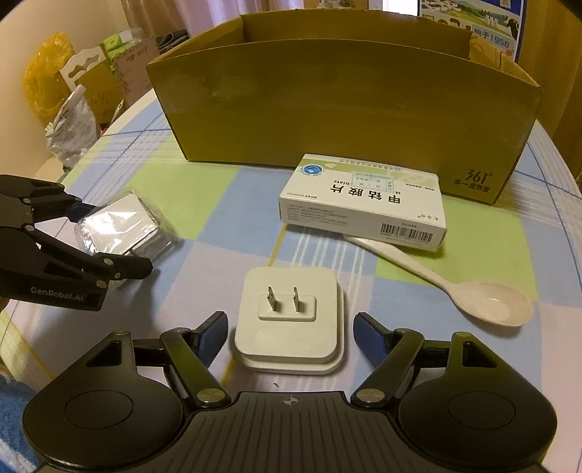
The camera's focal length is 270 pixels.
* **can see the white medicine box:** Yes.
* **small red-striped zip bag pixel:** Can't see any small red-striped zip bag.
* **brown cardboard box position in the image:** (342, 106)
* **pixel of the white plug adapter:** (289, 324)
